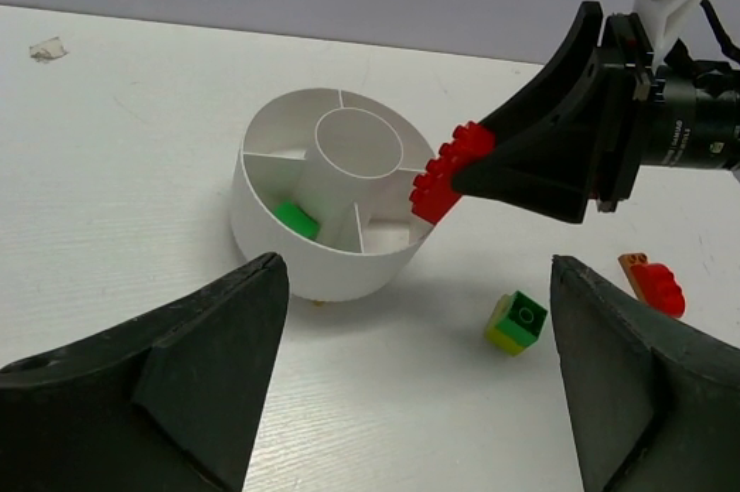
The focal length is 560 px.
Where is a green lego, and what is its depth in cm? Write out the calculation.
Location: (292, 212)
Edge pixels: (280, 205), (315, 236)
Size in pixels = √((315 − 280)² + (236 − 205)²) = 47 px
Real size ≈ 3.3 cm
Distance = focal length × real size ÷ size in pixels = 560 × 3.3 ÷ 47 = 39.3 cm
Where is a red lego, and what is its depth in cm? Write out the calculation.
Location: (433, 198)
Edge pixels: (417, 213), (486, 129)
Size in pixels = √((486 − 417)² + (213 − 129)²) = 109 px
Real size ≈ 6.8 cm
Distance = focal length × real size ÷ size in pixels = 560 × 6.8 ÷ 109 = 34.9 cm
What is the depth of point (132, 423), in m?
0.08
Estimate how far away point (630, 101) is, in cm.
27.6
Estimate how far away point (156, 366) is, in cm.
8.2
